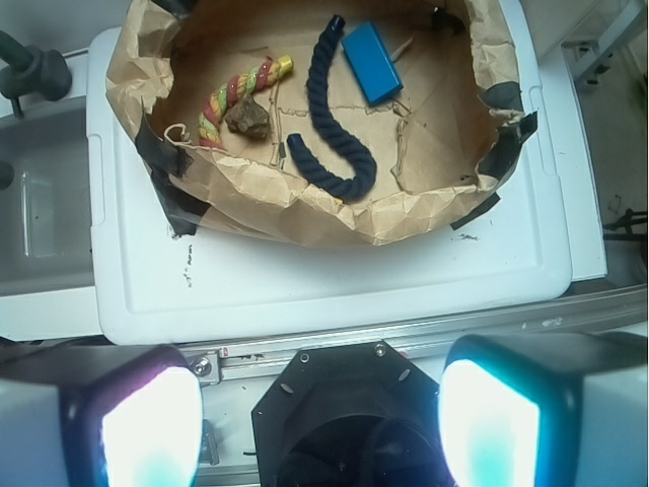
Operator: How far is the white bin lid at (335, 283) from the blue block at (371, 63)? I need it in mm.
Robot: approx 192 mm
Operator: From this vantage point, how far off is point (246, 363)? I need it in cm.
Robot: Depth: 29.0 cm.
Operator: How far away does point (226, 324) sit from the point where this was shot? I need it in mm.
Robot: Looks like 289 mm.
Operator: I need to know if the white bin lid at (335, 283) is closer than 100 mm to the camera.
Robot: Nope.
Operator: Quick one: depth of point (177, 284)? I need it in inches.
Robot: Maybe 11.5 in.
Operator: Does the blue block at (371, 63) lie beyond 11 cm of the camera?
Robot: Yep.
